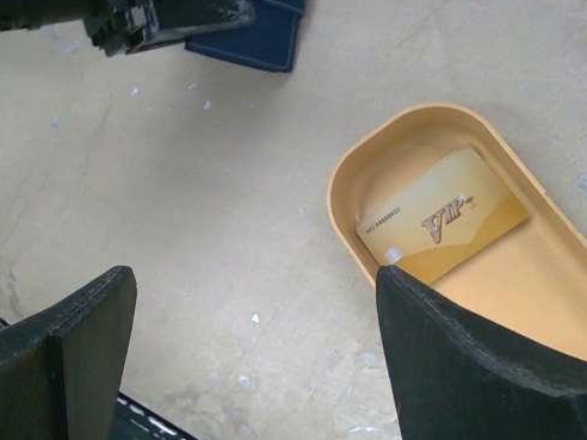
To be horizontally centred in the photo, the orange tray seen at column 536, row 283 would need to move left.
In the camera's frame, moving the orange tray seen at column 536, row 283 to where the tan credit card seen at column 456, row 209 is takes 40 mm left, 42 mm up and 15 mm forward.
